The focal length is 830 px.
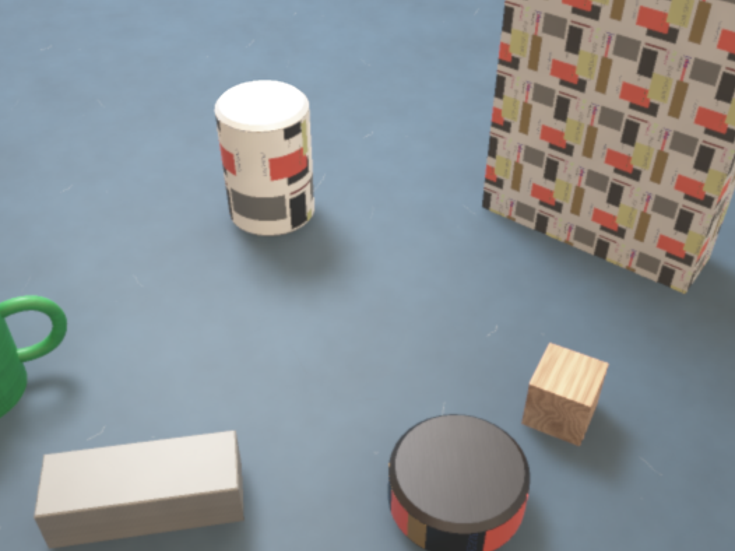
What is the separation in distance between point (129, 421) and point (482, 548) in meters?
0.25

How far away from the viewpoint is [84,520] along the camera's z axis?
18.88 inches

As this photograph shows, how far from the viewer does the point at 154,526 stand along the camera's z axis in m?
0.49

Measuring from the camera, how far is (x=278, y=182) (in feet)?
2.20

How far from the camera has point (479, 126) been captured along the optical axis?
33.11 inches

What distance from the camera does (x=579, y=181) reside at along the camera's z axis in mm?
658

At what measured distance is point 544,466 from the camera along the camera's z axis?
534mm

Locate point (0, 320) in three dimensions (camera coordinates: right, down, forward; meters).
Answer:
(-0.238, 0.030, 0.548)

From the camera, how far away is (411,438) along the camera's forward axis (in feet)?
1.67

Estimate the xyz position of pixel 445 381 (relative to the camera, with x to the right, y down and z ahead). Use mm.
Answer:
(55, 75, 588)

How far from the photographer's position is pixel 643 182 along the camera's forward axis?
623 mm

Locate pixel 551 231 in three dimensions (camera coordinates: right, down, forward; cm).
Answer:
(15.7, -3.8, 70.4)

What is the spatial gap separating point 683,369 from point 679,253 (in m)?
0.10

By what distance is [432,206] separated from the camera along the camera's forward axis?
0.74 metres

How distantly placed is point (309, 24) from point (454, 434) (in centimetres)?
65.5

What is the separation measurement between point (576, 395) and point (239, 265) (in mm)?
297
